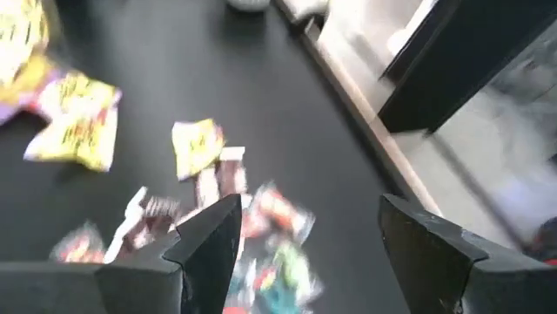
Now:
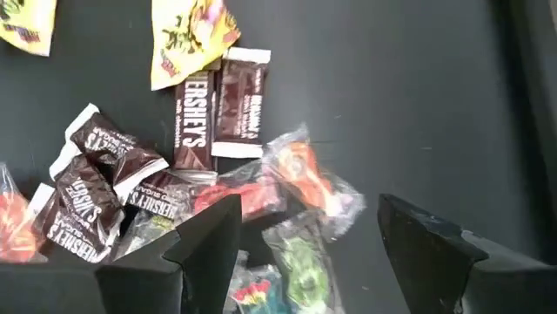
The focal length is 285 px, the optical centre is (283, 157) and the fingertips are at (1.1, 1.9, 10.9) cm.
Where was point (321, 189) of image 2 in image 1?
[288, 215]
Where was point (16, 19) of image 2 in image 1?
[89, 155]
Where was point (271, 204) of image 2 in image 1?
[262, 226]
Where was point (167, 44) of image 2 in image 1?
[189, 151]
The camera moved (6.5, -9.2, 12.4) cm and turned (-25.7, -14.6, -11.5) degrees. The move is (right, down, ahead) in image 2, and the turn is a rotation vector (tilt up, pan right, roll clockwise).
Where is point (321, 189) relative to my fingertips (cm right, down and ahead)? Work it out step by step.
Same point in image 1: (288, 215)
Lens distortion: small
Corrected for the turn = (288, 215) rotated by (25.7, 14.6, 11.5) degrees = (365, 92)
Shift in y = 92 - 189 = -97 px
Pixels from centre = 92 - 157 = -65 px
Depth = (focal length * move down - pixels from centre * move ahead) / shift = (285 * (-9.2) - (-65) * 12.4) / (-97) = (-2622 - (-806)) / (-97) = -1816 / (-97) = 18.7 cm
Right of the camera = (x - centre x) * depth / focal length = (321 - 283) * 18.7 / 285 = 2.5 cm
Down from the camera = (y - centre y) * depth / focal length = (189 - 157) * 18.7 / 285 = 2.1 cm
From the fingertips = (right, down, depth) - fingertips = (2.5, 2.1, 18.7) - (1.1, 1.9, 10.9) = (1.4, 0.2, 7.8) cm
Would closing now pinch that exact spot? no
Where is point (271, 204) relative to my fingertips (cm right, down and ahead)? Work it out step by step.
Same point in image 1: (262, 226)
Lens distortion: small
Corrected for the turn = (262, 226) rotated by (25.7, 14.6, 11.5) degrees = (336, 98)
Shift in y = 98 - 204 = -106 px
Pixels from centre = 98 - 157 = -59 px
Depth = (focal length * move down - pixels from centre * move ahead) / shift = (285 * (-9.2) - (-59) * 12.4) / (-106) = (-2622 - (-731.6)) / (-106) = -1890.4 / (-106) = 17.8 cm
Right of the camera = (x - centre x) * depth / focal length = (271 - 283) * 17.8 / 285 = -0.7 cm
Down from the camera = (y - centre y) * depth / focal length = (204 - 157) * 17.8 / 285 = 2.9 cm
From the fingertips = (right, down, depth) - fingertips = (-0.7, 2.9, 17.8) - (1.1, 1.9, 10.9) = (-1.8, 1.0, 6.9) cm
Would closing now pinch that exact spot? no
